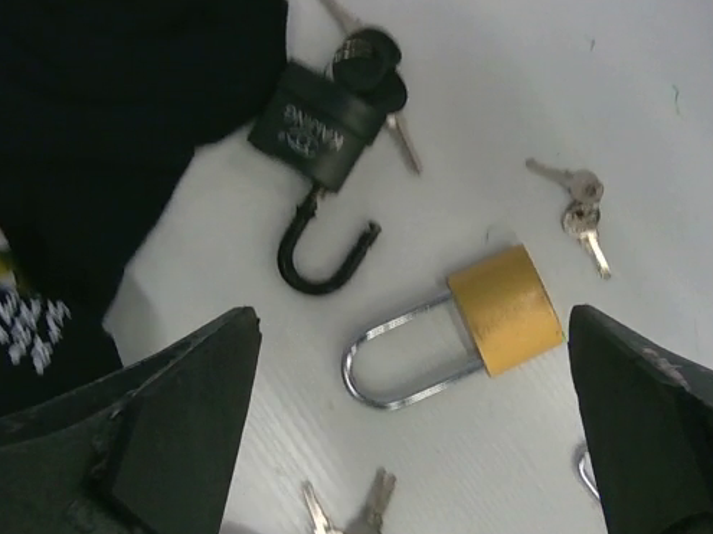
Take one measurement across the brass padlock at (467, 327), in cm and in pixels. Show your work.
Real size ≈ 11.5 cm
Endpoints: (344, 383), (546, 292)
Apparent size = √((546 - 344)² + (383 - 292)²) = 222 px
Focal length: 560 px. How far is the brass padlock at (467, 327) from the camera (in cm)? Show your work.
Distance = focal length × real size / apparent size = 560 × 11.5 / 222 = 29.0 cm
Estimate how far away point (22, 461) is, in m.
0.060
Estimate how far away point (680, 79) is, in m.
0.323
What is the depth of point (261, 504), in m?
0.287
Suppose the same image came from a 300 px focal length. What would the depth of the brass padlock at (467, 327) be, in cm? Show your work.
Distance = focal length × real size / apparent size = 300 × 11.5 / 222 = 15.5 cm
